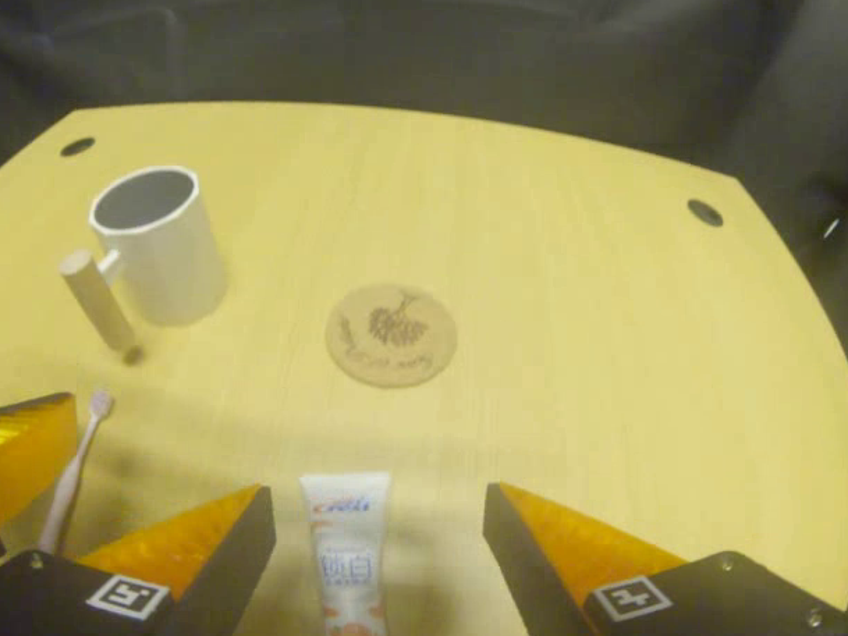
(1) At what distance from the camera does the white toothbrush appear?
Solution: 25.9 cm
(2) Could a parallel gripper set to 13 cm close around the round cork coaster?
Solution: Yes
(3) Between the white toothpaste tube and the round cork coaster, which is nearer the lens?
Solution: The white toothpaste tube
